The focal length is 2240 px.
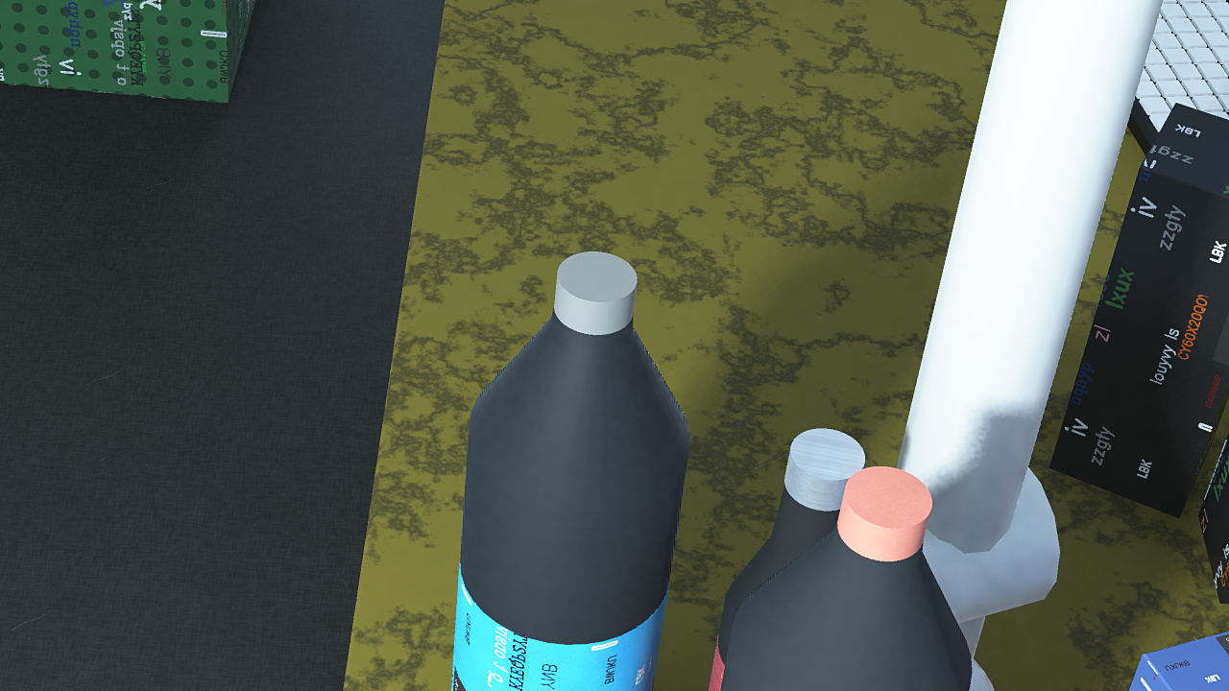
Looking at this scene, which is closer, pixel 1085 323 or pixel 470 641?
pixel 470 641

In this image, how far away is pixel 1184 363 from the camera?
1.160m

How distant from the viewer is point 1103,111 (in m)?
0.815

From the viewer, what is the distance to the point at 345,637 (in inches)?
75.19

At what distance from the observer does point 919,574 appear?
772 mm

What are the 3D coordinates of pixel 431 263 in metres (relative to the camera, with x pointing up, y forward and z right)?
(0.049, 1.328, -0.108)

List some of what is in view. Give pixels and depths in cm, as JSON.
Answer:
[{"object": "bottle", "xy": [571, 501], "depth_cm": 85.3}]

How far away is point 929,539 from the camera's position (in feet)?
3.138

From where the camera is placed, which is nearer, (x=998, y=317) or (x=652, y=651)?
(x=998, y=317)

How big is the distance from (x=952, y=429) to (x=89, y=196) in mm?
1586

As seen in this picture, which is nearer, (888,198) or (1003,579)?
(1003,579)

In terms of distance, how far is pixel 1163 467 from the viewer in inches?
47.40

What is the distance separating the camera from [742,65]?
1520 mm

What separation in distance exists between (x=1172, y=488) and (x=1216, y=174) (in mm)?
192

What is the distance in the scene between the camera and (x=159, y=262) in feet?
7.434

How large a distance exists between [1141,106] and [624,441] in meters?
0.763

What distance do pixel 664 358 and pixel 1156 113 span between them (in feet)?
1.400

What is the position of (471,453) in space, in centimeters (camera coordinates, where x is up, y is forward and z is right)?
(-4.2, 87.8, -5.6)
